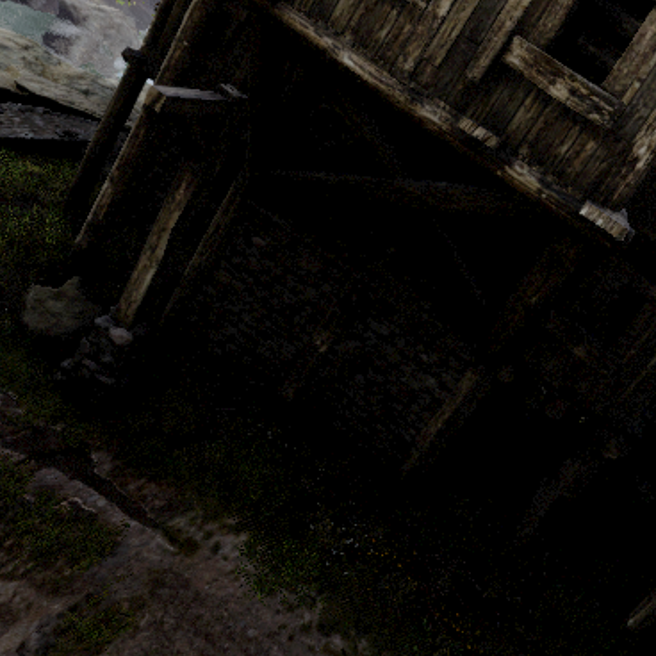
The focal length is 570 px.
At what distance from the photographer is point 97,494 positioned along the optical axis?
717 cm

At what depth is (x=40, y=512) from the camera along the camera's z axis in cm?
663

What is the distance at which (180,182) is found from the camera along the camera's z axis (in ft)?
24.2

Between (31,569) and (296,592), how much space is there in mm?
2800

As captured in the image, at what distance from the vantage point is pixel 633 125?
5.35 m

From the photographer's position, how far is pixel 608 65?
41.8 feet

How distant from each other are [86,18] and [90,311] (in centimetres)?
4533

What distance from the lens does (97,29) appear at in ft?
153

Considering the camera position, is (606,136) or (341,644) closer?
(606,136)

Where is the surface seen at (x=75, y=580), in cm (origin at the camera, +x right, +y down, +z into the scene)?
(-240, 245, 627)

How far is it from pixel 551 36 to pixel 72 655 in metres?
7.48

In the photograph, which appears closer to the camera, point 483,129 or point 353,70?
point 483,129

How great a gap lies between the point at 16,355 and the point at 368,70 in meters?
6.29

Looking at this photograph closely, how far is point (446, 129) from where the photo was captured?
237 inches

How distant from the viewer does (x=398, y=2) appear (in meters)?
6.01

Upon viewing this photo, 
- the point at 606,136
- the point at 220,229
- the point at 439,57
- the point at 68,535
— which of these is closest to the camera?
the point at 606,136

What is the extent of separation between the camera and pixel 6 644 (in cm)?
559

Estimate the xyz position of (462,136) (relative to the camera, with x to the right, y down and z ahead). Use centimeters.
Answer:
(151, -212, 596)

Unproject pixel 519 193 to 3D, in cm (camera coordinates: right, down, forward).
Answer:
(227, -160, 630)

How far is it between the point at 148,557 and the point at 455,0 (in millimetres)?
6876

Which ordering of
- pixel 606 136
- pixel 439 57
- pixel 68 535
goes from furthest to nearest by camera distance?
pixel 68 535, pixel 439 57, pixel 606 136

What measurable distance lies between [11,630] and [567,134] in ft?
23.2
